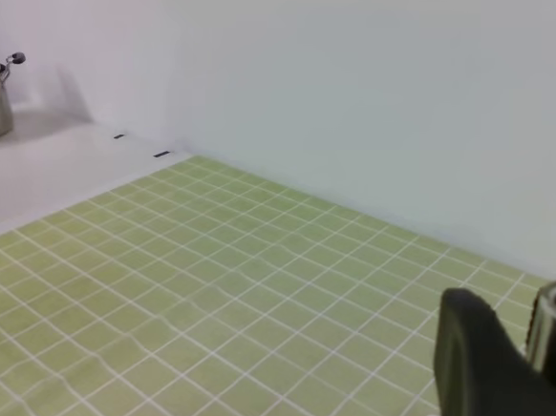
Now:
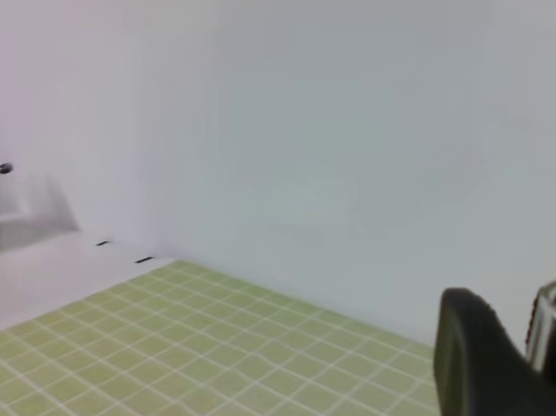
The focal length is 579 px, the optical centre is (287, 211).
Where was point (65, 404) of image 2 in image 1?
[110, 284]
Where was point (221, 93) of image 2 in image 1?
out of view
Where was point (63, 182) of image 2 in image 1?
[76, 73]
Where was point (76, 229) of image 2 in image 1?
[91, 121]
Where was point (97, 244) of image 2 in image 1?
[114, 137]
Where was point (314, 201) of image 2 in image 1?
[334, 103]
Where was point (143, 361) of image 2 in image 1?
[175, 248]
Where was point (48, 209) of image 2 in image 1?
[60, 100]
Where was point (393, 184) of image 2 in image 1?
[413, 88]
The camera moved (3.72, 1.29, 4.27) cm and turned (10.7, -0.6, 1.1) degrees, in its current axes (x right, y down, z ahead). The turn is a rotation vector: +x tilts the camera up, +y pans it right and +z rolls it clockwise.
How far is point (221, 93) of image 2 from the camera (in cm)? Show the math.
Match in image 1: out of view, so can't triangulate
Depth by eye ≈ 86.3 cm
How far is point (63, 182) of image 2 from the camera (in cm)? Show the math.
Match in image 1: (76, 73)
Lens distortion: small
Without the rotation = (76, 73) rotated by (-10.7, 0.6, -1.1) degrees = (87, 188)
Disparity in x = 87 − 63 = 24 px
Pixels from centre = 87 − 287 = -200 px
Depth = (focal length × move right − pixels from centre × move ahead) ÷ disparity = (579 × 3.72 − (-200) × 4.27) ÷ 24 = (2153.88 − (-854)) ÷ 24 = 3007.88 ÷ 24 = 125.3 cm
